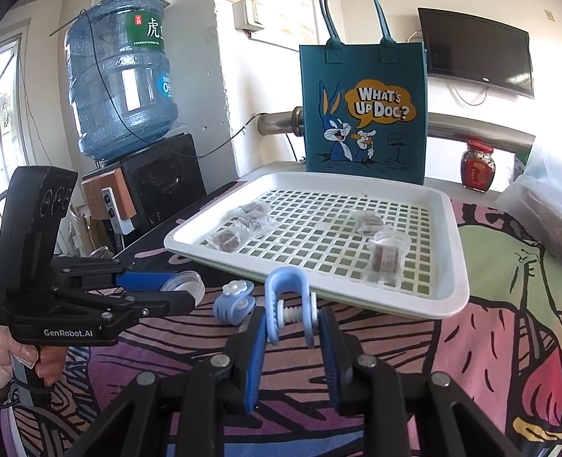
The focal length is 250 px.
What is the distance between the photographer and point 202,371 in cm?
6.9

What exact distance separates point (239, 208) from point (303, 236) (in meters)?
0.134

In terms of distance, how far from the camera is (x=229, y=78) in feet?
1.680

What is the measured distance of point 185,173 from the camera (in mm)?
560

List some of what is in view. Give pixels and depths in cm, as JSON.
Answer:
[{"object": "black cabinet", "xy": [164, 179], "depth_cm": 49.9}, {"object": "metal pipe", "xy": [478, 128], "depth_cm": 39.2}, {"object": "blue clip", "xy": [286, 276], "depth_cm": 12.5}]

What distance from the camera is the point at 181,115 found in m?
0.594

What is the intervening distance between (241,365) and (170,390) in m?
0.027

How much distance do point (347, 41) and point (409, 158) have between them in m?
1.348

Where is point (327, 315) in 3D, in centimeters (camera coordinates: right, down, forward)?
(2.1, 3.9, 10.6)

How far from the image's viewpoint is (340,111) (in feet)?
1.514

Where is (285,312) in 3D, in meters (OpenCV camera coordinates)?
(0.002, 0.040, 0.115)

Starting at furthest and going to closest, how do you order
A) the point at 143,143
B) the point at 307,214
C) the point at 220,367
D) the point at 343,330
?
the point at 143,143
the point at 307,214
the point at 343,330
the point at 220,367

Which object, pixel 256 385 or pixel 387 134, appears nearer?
pixel 256 385

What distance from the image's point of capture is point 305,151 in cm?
52.7

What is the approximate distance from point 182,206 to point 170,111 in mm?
231

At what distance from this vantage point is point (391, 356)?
149mm

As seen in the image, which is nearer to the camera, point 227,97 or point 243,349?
point 243,349

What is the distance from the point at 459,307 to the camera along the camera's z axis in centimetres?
13.5
